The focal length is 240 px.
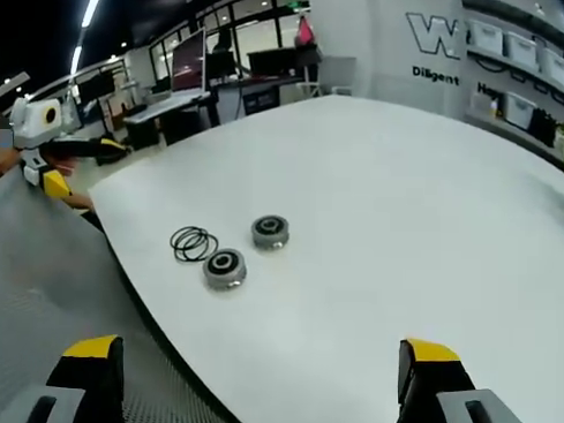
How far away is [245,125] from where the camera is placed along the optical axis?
0.730 metres

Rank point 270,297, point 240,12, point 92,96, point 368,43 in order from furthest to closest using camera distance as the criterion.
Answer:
1. point 240,12
2. point 92,96
3. point 368,43
4. point 270,297

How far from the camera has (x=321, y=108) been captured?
86.4cm

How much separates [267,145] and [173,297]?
16.32 inches

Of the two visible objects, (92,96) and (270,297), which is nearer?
(270,297)

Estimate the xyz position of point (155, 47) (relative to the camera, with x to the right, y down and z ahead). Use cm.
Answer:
(-269.2, -369.1, 396.1)

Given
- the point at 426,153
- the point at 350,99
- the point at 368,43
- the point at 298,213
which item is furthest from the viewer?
the point at 368,43

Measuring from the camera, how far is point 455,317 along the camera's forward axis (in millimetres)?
172

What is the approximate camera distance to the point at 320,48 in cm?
212.8

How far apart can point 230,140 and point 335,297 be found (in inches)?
20.13

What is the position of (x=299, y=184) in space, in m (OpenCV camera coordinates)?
(0.027, -0.042, 0.384)

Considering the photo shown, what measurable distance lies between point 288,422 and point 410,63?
2.700 meters

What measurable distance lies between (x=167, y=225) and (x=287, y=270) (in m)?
0.188

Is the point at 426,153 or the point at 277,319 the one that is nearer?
the point at 277,319

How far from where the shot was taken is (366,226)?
29.0 cm

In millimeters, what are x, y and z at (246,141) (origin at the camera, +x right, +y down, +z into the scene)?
(-87, -177, 589)

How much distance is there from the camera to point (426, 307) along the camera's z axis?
0.188 metres

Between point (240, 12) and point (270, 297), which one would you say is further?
point (240, 12)

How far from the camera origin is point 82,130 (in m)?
2.590

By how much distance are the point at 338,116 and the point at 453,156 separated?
1.299ft

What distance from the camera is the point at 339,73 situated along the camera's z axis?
84.94 inches

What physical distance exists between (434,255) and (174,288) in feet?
0.949

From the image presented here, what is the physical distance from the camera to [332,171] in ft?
1.372
